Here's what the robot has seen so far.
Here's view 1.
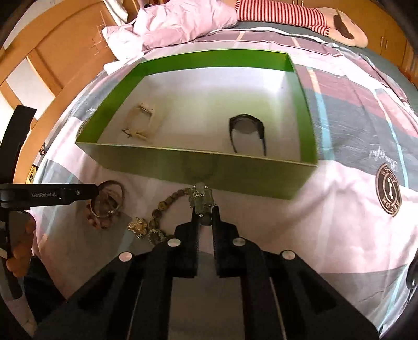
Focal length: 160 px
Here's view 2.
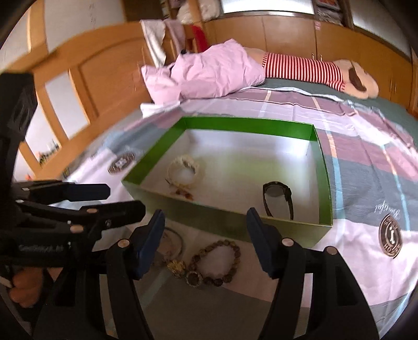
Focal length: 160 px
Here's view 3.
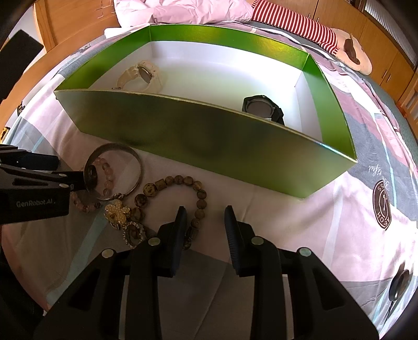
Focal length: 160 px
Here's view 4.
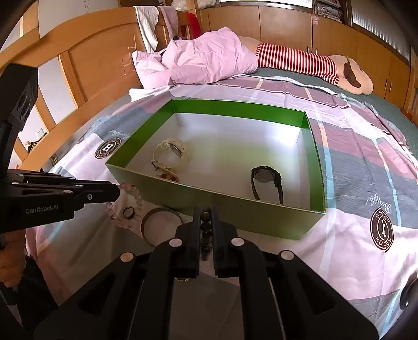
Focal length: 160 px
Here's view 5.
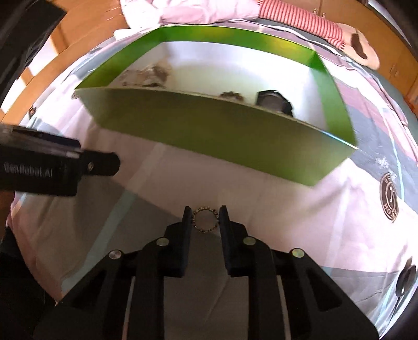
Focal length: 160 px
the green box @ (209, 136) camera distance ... 12.7 cm
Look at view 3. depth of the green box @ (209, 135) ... 9.8 cm
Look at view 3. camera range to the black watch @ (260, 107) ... 15.6 cm
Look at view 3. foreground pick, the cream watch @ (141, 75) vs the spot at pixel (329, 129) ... The spot at pixel (329, 129)
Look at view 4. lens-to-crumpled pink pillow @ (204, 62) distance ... 53.8 cm
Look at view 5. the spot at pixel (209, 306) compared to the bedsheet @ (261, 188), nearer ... The spot at pixel (209, 306)
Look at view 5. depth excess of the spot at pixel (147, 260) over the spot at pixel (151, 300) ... 2.1 cm
